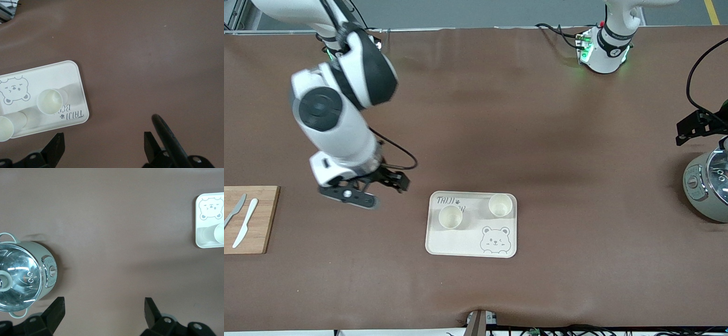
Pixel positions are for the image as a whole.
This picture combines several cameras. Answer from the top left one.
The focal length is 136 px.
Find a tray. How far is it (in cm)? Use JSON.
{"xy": [71, 75], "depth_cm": 46.3}
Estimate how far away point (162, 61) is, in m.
0.467
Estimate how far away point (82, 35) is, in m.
0.457
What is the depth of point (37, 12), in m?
0.449
